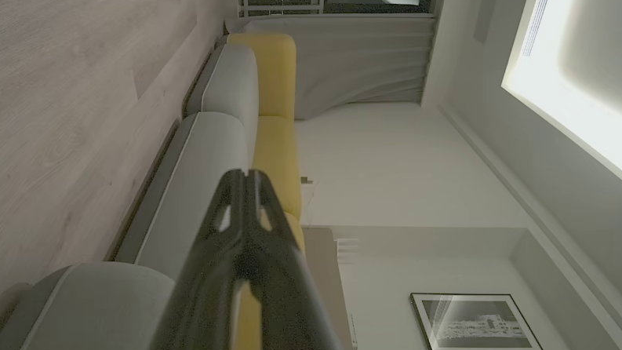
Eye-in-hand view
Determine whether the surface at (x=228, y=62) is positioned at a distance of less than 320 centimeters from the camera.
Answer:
yes
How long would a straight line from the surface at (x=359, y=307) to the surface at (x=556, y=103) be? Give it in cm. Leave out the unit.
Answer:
216.1
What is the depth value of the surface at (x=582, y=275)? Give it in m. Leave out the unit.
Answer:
2.595
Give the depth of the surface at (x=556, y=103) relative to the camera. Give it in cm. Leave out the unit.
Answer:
312.7
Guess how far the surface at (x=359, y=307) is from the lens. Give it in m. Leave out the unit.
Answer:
2.512
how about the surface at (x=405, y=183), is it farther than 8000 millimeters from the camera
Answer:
no
